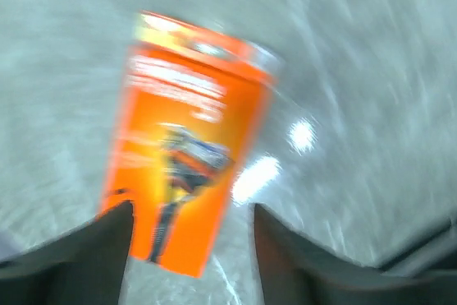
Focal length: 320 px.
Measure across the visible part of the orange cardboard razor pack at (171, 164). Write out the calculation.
Actual size ≈ 19.9 cm
Opposite edges: (142, 259), (212, 31)
Size in pixels = √((212 - 142)² + (259 - 31)²) = 239 px
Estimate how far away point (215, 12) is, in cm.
24.3
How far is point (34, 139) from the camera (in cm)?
29.3
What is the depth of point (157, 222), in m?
0.277
